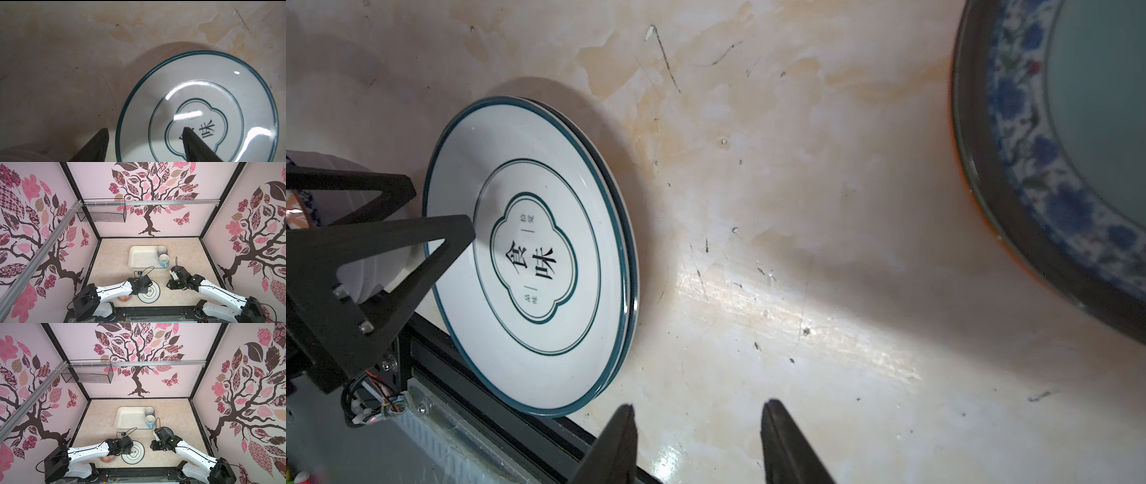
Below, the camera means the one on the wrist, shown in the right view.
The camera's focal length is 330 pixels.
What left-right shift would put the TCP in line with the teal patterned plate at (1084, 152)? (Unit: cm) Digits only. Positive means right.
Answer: +11.1
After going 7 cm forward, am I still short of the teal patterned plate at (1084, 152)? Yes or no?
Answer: No
